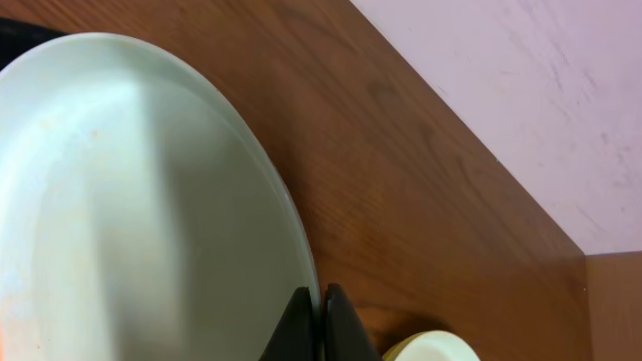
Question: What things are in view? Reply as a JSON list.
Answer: ["pale plate", "wooden table", "black gripper", "small round white object", "pale surface beyond the table"]

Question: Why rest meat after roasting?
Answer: Resting lets the juices settle back through the meat, so less runs out when it is cut.

Question: Camera distance of the pale wall at pixel <536, 84>?
Answer: Roughly 46 cm.

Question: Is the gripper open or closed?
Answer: The gripper looks nearly closed, with its tips close together at the plate's rim.

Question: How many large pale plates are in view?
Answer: Just one

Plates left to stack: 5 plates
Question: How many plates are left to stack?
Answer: There are 5 plates left to stack.

